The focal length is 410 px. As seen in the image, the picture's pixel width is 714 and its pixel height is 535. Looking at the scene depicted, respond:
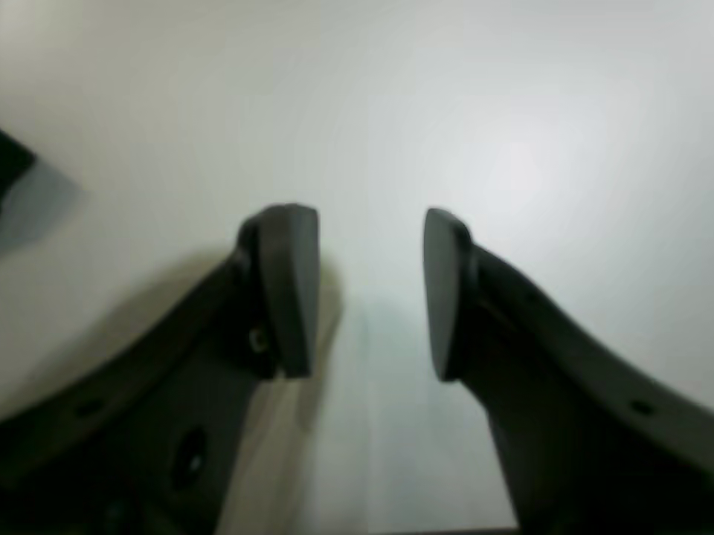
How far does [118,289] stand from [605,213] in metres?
0.18

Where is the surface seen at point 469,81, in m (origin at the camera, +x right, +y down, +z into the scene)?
(0.043, -0.071, 0.154)

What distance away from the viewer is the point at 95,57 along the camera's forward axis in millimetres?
133

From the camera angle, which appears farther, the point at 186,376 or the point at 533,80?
the point at 533,80

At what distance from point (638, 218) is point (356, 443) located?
0.480 feet

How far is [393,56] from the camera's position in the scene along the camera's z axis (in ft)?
0.49

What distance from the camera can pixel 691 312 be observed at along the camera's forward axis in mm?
171

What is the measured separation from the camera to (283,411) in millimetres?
142

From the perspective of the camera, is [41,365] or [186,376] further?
[41,365]

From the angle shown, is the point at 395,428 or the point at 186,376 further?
the point at 395,428

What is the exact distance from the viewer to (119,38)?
13.4 centimetres

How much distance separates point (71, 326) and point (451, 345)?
119 mm

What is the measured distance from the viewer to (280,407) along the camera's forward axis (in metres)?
0.14

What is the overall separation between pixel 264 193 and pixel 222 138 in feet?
0.07

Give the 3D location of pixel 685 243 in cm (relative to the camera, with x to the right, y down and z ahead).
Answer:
(14.2, -1.0, 17.1)

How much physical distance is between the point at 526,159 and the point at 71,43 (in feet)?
0.53

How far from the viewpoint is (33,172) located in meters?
0.13

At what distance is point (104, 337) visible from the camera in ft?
0.43

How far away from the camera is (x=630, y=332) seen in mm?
165

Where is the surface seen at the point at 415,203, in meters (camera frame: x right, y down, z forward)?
(0.022, -0.024, 0.151)

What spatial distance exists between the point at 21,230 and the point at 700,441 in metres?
0.17
